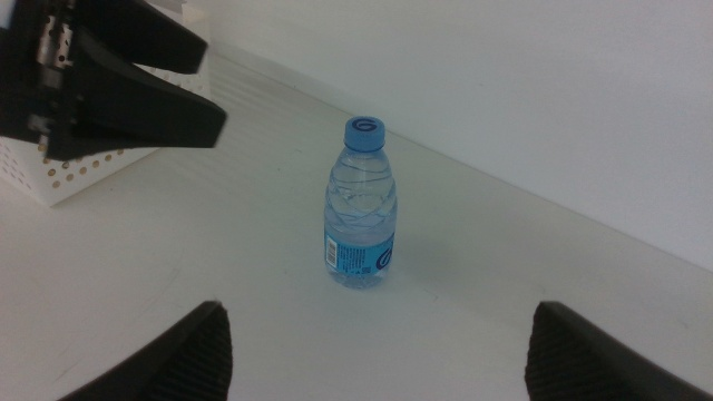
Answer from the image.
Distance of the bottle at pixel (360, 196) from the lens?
0.408 m from the camera.
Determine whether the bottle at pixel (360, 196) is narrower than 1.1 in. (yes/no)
no
